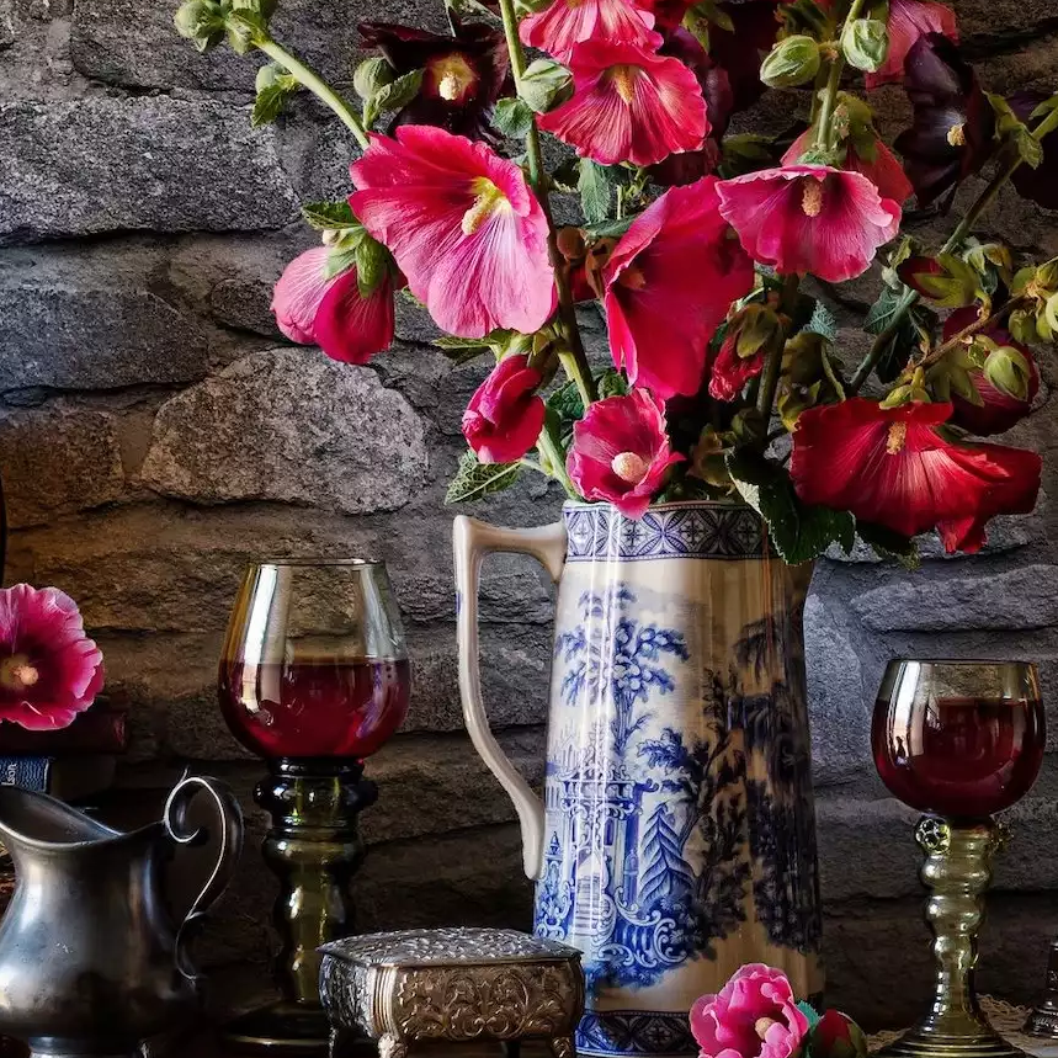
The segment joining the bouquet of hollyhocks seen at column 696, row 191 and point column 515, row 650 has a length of 1.0 ft.
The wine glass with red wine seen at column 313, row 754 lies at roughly 4.2 ft from the camera.
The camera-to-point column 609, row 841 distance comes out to 4.0 ft.
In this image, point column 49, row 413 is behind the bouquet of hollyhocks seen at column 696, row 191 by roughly 0.8 ft.
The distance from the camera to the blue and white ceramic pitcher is 4.0 ft.
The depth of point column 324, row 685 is 4.1 ft.
